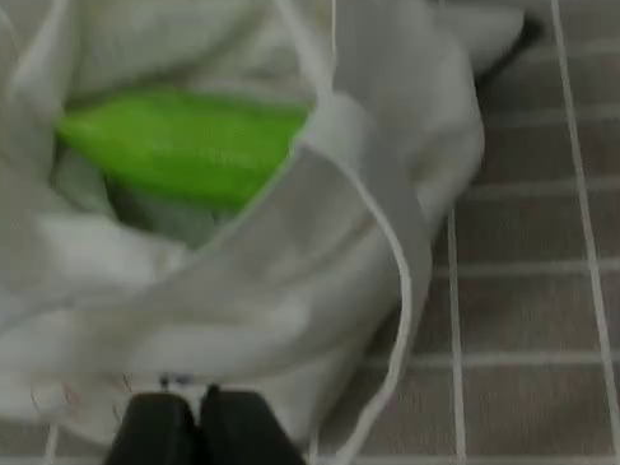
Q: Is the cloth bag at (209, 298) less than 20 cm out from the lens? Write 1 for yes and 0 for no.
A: 0
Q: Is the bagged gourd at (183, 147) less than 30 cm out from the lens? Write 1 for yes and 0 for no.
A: 0
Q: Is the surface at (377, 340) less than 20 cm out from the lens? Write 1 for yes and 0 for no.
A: 0
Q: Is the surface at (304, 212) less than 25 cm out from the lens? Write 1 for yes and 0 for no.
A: 0
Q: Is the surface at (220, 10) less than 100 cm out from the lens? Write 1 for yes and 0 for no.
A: 1
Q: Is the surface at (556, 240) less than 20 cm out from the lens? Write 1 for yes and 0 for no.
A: 0
